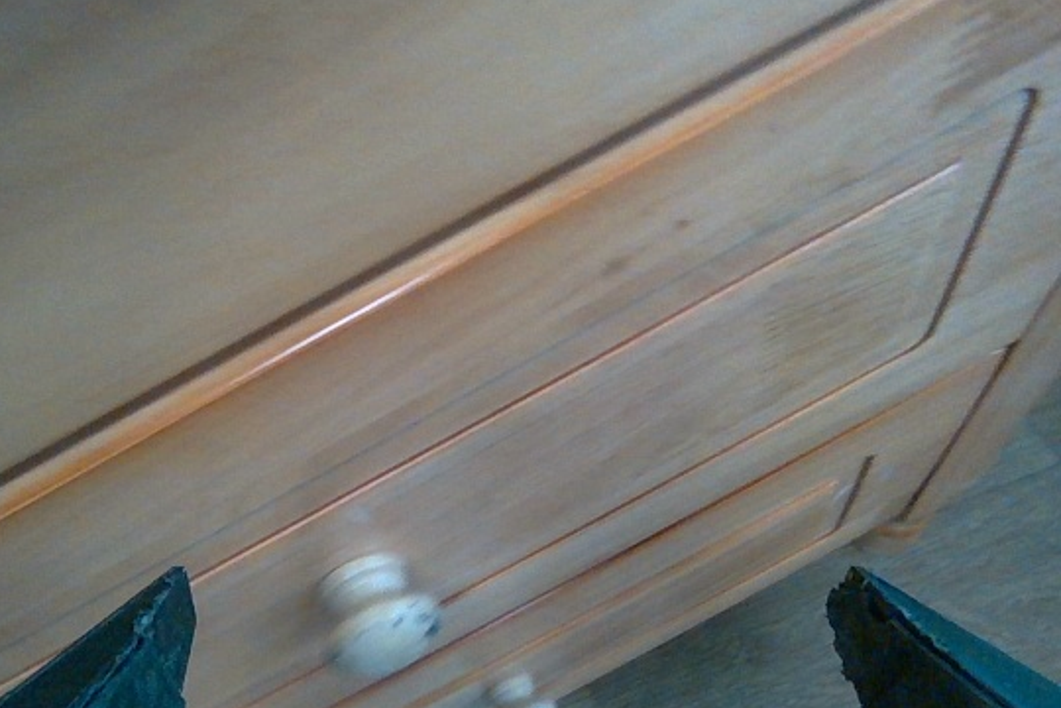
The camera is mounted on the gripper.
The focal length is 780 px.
- Determine the distance from the round knob at [386, 628] to the drawer at [635, 598]. Use inches. Round it.
- About 5 inches
- In this image, which is closer: the round knob at [386, 628] or the drawer at [635, 598]?
- The round knob
